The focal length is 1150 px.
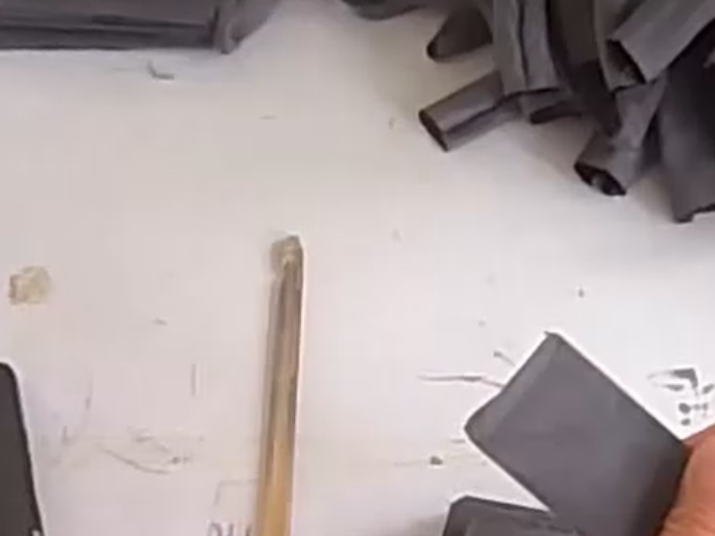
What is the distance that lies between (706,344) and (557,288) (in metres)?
0.087

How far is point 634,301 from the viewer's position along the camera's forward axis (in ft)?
2.034

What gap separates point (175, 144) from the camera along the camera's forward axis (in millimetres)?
705

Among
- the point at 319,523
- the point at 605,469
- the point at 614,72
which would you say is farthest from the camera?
the point at 614,72

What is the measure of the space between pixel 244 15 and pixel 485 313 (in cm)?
25.5

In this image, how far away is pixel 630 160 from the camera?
2.116 ft

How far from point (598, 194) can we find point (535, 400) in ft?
1.071

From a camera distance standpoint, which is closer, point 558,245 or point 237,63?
point 558,245

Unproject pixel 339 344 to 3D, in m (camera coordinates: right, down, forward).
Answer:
(-0.009, 0.041, 0.618)

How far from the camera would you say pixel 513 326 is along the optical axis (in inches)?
24.35

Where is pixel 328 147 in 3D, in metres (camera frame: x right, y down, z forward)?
(-0.016, -0.071, 0.693)

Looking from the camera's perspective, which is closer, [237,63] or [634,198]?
[634,198]

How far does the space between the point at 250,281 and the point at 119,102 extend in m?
0.158

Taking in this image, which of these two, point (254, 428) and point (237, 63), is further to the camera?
point (237, 63)

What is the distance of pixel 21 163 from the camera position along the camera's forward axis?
70.2 cm

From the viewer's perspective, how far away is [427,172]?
677 mm

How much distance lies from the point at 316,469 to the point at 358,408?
0.039m

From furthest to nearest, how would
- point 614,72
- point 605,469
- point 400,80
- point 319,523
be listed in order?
point 400,80, point 614,72, point 319,523, point 605,469

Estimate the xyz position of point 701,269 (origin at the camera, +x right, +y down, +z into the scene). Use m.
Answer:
(0.193, 0.001, 0.629)

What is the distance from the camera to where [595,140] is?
25.79 inches

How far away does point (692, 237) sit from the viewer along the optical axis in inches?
25.18

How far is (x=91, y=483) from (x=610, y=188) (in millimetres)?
323

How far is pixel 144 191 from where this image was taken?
69.1 cm
